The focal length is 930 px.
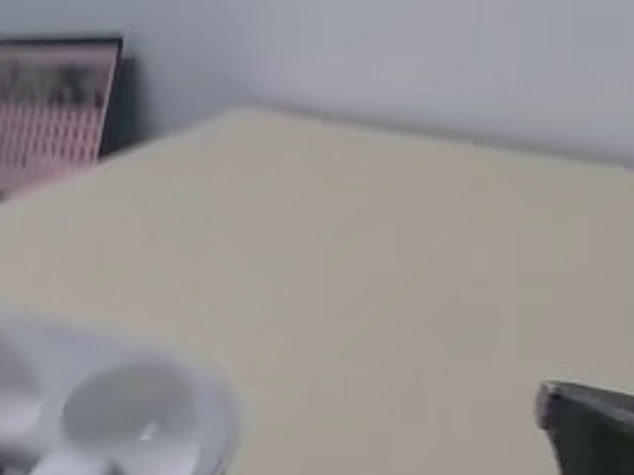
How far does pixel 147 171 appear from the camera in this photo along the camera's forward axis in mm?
791

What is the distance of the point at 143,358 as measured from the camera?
0.131 m

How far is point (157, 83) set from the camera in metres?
1.013

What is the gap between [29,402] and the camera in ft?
0.438

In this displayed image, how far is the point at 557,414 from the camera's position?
10.4 centimetres

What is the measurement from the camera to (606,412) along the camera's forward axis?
0.094m
